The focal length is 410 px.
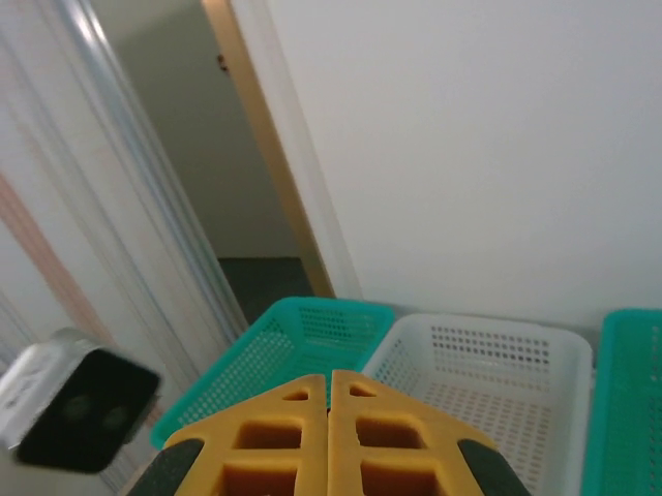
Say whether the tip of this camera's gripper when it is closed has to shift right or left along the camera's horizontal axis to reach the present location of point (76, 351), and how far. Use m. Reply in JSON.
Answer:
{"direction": "left", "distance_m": 0.090}

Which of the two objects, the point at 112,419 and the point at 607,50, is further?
the point at 607,50

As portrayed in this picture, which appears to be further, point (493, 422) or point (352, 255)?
point (352, 255)

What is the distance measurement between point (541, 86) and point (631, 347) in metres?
0.349

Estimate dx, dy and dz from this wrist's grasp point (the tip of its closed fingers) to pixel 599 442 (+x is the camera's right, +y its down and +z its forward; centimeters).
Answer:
(26.0, 15.6, 29.5)

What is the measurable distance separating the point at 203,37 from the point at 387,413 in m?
2.781

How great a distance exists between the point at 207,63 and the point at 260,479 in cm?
280.0

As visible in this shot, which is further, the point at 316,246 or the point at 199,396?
the point at 316,246

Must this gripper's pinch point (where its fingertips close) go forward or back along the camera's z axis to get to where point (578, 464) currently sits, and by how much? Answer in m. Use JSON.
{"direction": "forward", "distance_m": 0.285}

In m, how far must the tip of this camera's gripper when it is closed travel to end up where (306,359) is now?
0.721

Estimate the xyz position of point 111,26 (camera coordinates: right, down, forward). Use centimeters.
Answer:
(-145.8, -147.1, 270.7)

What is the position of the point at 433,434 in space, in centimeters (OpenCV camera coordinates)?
(1.7, 3.1, 6.5)

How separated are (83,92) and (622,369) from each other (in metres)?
0.896

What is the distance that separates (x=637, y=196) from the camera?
0.483m

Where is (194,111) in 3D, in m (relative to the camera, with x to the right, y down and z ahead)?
(-0.899, -0.906, 2.731)

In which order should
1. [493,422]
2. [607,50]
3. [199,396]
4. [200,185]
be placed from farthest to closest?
[200,185], [199,396], [493,422], [607,50]

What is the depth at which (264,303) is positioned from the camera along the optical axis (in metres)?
2.596

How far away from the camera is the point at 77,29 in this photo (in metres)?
0.669

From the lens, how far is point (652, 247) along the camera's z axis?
0.504 m

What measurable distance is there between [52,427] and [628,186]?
1.918 feet

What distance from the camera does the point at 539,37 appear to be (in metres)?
0.455

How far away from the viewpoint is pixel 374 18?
0.537m

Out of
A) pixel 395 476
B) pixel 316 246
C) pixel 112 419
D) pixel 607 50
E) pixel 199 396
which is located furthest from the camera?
pixel 316 246

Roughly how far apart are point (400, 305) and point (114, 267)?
53.2 cm

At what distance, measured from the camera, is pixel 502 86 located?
50.0 cm

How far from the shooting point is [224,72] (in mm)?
2475

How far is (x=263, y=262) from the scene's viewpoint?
315.3cm
